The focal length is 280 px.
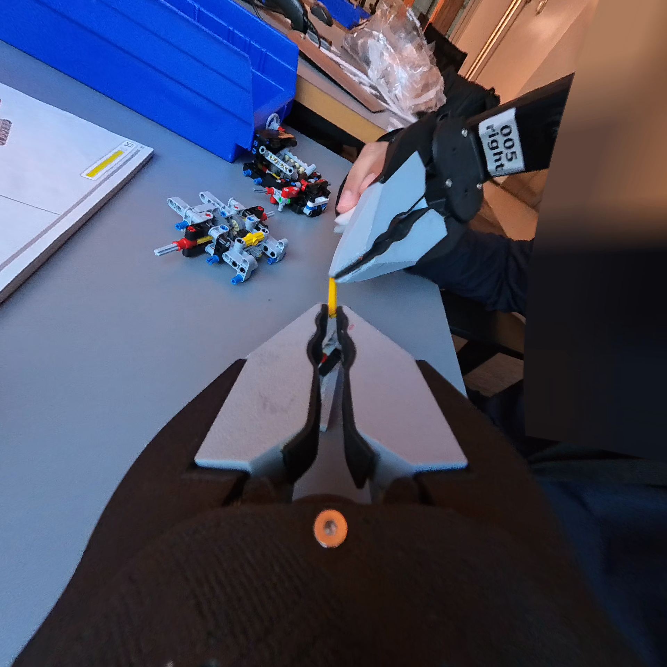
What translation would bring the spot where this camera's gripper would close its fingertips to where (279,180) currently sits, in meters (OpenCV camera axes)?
(-0.058, -0.151, 0.151)

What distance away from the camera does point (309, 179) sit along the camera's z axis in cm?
34.4

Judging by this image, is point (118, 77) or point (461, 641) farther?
point (118, 77)

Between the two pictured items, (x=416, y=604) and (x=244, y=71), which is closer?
(x=416, y=604)

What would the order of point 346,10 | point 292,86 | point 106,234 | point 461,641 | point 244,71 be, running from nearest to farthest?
point 461,641 → point 106,234 → point 244,71 → point 292,86 → point 346,10

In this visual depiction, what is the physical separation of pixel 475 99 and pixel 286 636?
3.887 ft

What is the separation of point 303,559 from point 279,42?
55.8cm

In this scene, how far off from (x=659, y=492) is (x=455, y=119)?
306mm

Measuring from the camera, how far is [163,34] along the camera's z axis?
248mm

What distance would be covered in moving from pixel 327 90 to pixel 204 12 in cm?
18.4

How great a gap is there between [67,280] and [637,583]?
0.417 m

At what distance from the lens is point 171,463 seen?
64 millimetres

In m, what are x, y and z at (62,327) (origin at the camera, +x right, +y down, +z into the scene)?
(-0.148, -0.004, 0.153)

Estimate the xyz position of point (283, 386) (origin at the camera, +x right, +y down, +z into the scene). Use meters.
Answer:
(-0.015, 0.016, 0.085)

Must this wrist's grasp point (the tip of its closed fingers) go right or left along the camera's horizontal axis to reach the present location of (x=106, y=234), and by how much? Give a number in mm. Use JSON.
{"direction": "left", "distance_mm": 161}

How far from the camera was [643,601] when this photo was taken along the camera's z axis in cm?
18.3

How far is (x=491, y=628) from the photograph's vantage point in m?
0.040

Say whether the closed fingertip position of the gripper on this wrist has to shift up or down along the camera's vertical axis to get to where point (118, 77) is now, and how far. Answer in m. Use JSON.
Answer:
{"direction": "up", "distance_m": 0.241}

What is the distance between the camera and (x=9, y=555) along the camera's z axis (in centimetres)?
10.2

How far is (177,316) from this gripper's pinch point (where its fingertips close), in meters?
0.109

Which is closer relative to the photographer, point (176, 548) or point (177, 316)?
point (176, 548)

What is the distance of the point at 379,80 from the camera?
676mm

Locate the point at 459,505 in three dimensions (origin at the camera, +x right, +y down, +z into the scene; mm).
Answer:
(26, 35, 57)

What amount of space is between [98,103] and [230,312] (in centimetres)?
28.1

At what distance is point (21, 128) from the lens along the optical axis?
215mm

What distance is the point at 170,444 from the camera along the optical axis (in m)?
0.068

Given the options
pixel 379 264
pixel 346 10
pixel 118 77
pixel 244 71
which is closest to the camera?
pixel 379 264
